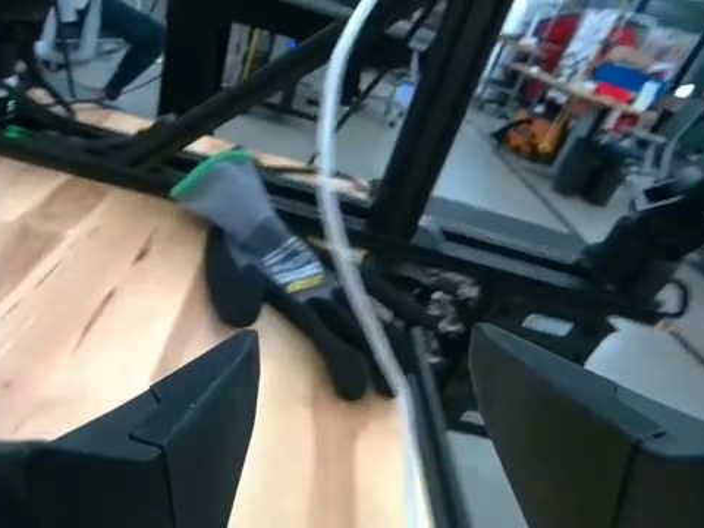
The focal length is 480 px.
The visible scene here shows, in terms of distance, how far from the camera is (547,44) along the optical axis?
165.51 inches

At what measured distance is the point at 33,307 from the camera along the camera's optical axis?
0.784ft

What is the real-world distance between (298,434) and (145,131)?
27.4 cm

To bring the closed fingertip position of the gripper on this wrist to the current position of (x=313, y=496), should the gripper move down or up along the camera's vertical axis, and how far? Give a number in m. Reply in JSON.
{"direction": "down", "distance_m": 0.081}

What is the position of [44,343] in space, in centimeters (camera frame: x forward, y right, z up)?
(22.2, -15.2, -3.9)

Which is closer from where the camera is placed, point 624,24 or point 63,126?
point 63,126

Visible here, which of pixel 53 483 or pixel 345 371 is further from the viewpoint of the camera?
pixel 345 371

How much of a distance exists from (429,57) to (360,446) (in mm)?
270

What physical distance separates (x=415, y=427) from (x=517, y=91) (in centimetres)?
481.1

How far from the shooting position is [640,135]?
3.733m

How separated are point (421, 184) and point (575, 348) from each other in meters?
0.227

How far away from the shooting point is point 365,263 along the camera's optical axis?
39.7 centimetres

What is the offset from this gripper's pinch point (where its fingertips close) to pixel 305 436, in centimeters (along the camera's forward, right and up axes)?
(12.1, -2.5, -6.4)

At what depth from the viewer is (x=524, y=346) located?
0.093 meters

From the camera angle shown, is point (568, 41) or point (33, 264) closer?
point (33, 264)

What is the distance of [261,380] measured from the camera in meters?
0.251

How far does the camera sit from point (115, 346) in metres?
0.235

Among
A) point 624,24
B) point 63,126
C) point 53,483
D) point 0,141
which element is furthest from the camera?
point 624,24

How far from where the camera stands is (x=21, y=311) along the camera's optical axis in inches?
9.19

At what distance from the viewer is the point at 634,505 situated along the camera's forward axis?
0.200 ft

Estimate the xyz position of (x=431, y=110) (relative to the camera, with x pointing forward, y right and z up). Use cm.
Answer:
(35.6, 5.8, 11.3)

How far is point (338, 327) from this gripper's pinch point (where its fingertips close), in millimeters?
183

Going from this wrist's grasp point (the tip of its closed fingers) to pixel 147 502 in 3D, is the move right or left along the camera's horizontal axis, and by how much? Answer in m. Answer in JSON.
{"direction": "left", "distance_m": 0.026}

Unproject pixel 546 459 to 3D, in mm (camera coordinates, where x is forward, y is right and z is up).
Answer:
(78, 31, -32)

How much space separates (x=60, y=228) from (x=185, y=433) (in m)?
0.298

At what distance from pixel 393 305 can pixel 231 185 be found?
5.67 inches

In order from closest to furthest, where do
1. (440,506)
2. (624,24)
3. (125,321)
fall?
(440,506)
(125,321)
(624,24)
